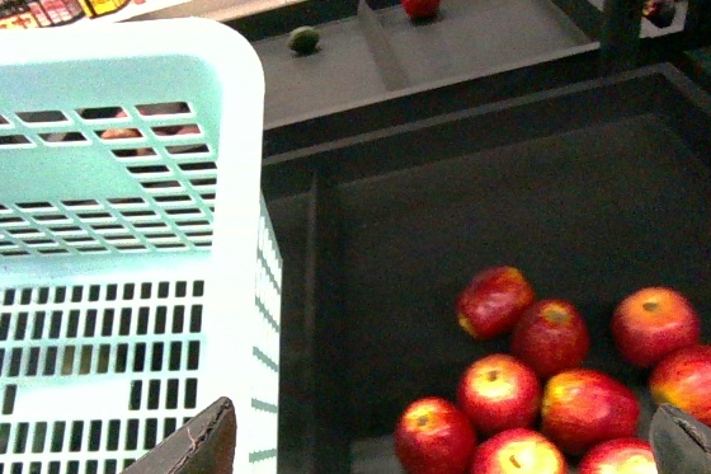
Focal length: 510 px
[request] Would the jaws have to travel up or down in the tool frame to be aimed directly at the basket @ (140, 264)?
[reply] down
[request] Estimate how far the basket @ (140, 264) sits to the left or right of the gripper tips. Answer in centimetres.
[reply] 21.3 centimetres left
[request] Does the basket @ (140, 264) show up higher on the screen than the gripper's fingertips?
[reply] yes
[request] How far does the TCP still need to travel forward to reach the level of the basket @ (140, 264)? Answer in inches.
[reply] roughly 11.0 inches
